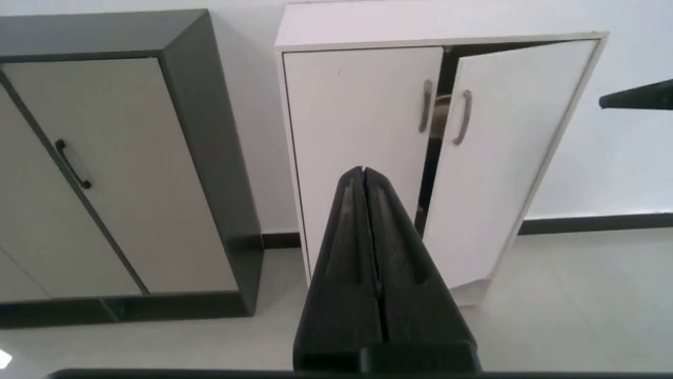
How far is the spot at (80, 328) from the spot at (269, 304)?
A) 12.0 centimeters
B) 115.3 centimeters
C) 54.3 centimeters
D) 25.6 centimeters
C)
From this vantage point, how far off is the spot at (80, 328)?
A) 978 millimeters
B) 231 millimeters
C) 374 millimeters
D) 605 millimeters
A)
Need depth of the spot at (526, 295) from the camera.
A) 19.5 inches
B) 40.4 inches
B)
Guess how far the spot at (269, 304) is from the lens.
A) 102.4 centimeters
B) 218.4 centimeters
A)
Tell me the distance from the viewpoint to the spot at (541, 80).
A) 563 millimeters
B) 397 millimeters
A)
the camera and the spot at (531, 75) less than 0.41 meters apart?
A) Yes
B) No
B)
